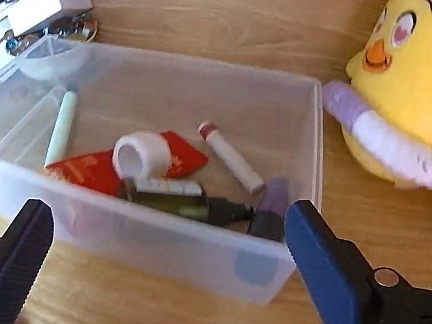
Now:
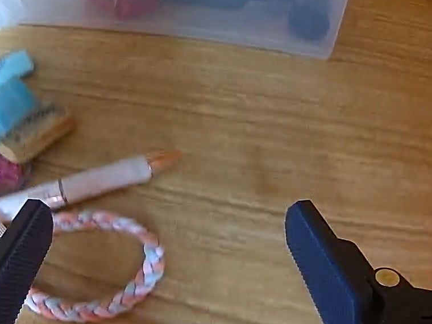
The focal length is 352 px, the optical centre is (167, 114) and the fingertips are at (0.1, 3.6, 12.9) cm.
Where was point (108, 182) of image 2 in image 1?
out of view
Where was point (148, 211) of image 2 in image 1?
out of view
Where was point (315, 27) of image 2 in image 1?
[261, 271]
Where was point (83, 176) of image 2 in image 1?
out of view
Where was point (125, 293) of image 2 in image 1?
out of view
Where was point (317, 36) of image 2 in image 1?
[260, 281]
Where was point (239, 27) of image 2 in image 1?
[186, 263]
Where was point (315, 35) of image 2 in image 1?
[259, 280]
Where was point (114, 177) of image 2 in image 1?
out of view
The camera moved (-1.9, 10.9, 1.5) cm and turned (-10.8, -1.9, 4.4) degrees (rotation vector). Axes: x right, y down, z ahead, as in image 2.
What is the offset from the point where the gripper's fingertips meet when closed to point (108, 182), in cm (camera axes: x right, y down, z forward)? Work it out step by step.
In image 1: out of view, so can't triangulate
Estimated depth ≈ 14.7 cm
Right of the camera = (x - centre x) · depth / focal length = (108 - 167) · 14.7 / 352 = -2.5 cm
Down from the camera = (y - centre y) · depth / focal length = (182 - 114) · 14.7 / 352 = 2.8 cm
Offset = (right, down, depth) - fingertips = (-2.5, 2.8, 14.7) - (0.1, 3.6, 12.9) = (-2.6, -0.8, 1.8) cm
Is that point where the fingertips would close? no
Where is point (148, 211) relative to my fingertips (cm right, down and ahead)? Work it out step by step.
In image 1: out of view, so can't triangulate
Estimated depth ≈ 14.5 cm
Right of the camera = (x - centre x) · depth / focal length = (148 - 167) · 14.5 / 352 = -0.8 cm
Down from the camera = (y - centre y) · depth / focal length = (211 - 114) · 14.5 / 352 = 4.0 cm
Offset = (right, down, depth) - fingertips = (-0.8, 4.0, 14.5) - (0.1, 3.6, 12.9) = (-0.9, 0.4, 1.6) cm
Is that point where the fingertips would close? maybe
